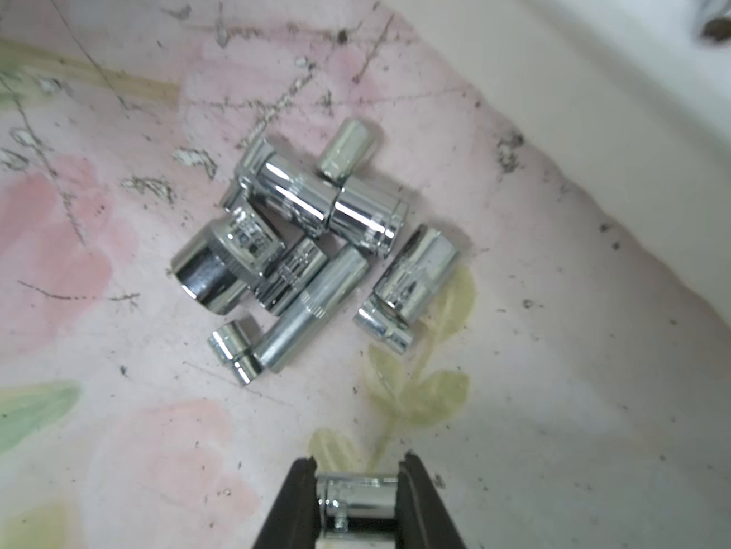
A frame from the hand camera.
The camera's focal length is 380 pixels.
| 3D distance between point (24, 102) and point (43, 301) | 7.2 cm |
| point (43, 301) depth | 13.4 cm |
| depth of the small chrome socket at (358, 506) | 8.6 cm |
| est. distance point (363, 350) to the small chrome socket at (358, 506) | 5.1 cm |
